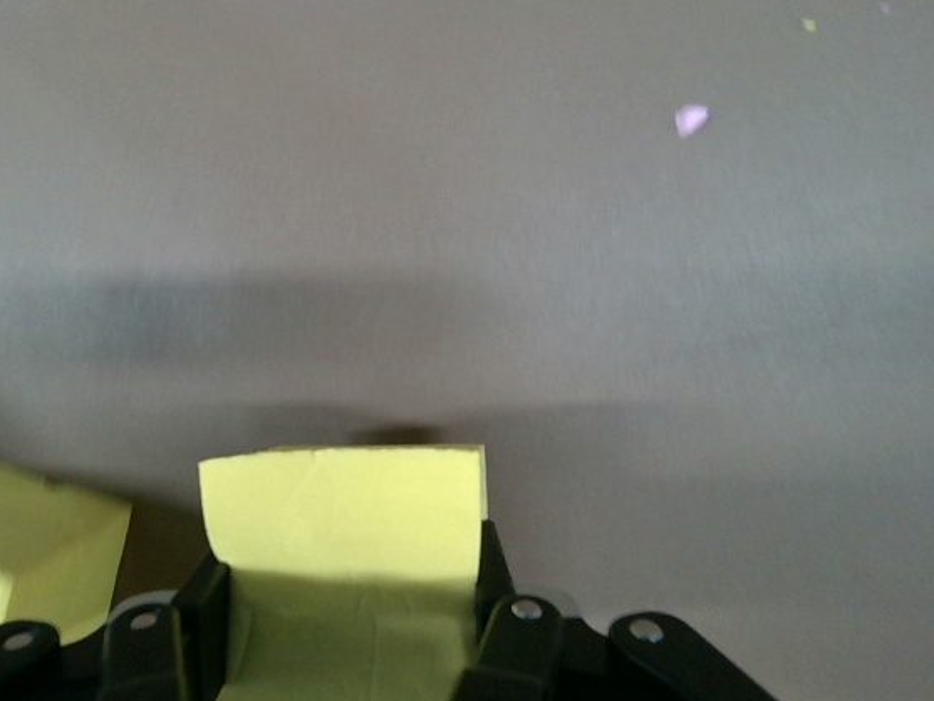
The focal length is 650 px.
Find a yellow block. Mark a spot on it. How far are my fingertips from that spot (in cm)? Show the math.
Where the fingertips would meet: pixel (358, 547), depth ≈ 16.4 cm
Yellow block: pixel (351, 544), depth ≈ 13.1 cm
Ahead = object depth − fingertip depth = 13.1 − 16.4 = -3.3 cm
Right of the fingertips ≈ 0.1 cm
Down from the fingertips ≈ -1.3 cm
Distance = √(ahead² + right² + down²) = √((-3.3)² + 0.1² + (-1.3)²) = 3.5 cm
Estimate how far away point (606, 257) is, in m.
0.210
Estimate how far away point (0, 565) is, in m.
0.172
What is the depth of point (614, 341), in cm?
21.1
